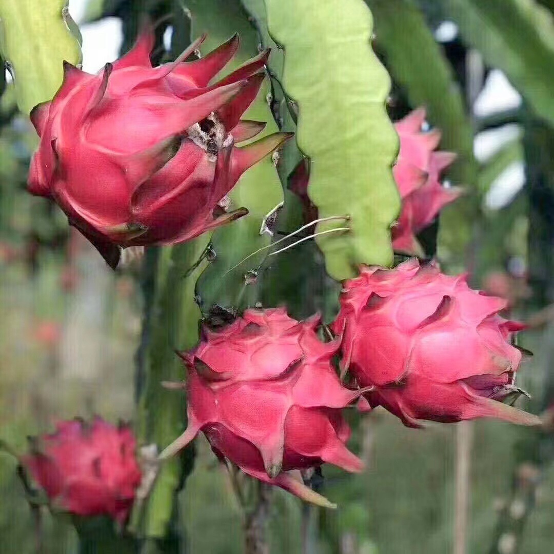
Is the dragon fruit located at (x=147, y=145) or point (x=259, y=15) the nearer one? dragon fruit located at (x=147, y=145)
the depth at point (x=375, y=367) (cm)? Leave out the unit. 64.5
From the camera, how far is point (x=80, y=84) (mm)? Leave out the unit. 605
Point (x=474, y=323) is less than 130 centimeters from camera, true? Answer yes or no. Yes.
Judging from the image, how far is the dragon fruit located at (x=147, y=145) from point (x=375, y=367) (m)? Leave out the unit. 0.183
